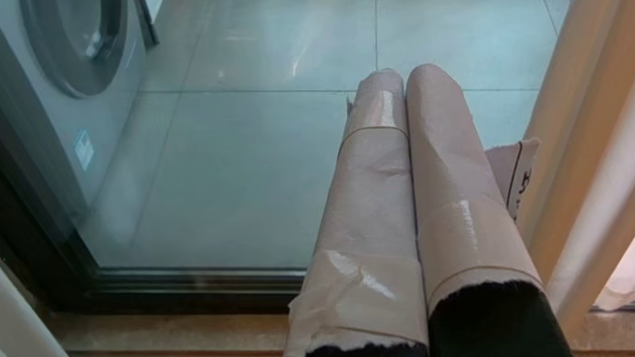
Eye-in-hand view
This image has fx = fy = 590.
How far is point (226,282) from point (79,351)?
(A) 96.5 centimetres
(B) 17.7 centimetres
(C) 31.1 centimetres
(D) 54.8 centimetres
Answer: (C)
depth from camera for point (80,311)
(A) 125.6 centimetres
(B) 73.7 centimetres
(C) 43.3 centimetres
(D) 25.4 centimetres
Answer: (A)
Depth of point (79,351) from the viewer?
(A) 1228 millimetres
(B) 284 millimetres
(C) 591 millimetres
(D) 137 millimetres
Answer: (A)
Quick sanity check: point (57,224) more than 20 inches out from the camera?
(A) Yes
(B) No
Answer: (A)
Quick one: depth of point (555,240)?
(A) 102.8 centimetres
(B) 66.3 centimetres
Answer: (B)
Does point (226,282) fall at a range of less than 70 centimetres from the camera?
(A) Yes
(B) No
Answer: (B)
